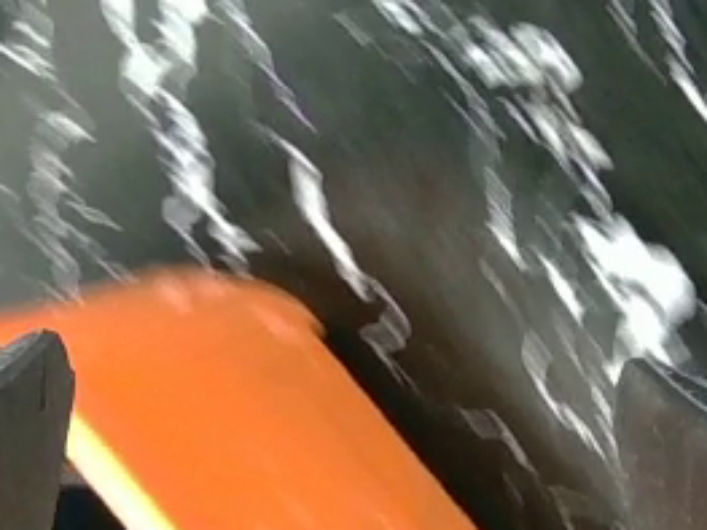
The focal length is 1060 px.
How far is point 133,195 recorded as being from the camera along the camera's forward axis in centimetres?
41.3

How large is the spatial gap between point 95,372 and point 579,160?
0.585 feet

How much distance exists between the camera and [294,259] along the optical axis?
0.392 metres

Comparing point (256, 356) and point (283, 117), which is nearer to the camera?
point (256, 356)

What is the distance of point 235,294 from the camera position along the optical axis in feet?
1.114

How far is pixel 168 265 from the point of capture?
1.355 ft

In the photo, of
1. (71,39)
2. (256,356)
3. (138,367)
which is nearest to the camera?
(138,367)

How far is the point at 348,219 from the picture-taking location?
38.1 cm

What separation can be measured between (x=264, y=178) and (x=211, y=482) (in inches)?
6.52

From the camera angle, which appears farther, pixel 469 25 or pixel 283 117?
pixel 283 117

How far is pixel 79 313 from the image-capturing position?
281 millimetres

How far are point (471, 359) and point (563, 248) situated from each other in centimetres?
5.2

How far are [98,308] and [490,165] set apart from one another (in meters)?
0.143

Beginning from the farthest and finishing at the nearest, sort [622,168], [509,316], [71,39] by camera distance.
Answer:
1. [71,39]
2. [509,316]
3. [622,168]

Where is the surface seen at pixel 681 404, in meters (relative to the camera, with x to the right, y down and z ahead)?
(0.038, 0.016, 0.123)

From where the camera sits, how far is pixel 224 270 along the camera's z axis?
0.404 meters

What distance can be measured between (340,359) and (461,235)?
2.66 inches

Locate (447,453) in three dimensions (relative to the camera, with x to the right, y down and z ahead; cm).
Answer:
(3.4, 6.8, 38.5)

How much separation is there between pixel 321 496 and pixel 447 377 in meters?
0.106

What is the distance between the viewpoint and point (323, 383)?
0.338 meters

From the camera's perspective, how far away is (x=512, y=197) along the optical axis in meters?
0.357

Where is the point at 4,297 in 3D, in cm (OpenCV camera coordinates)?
(-14.9, 1.4, 44.7)
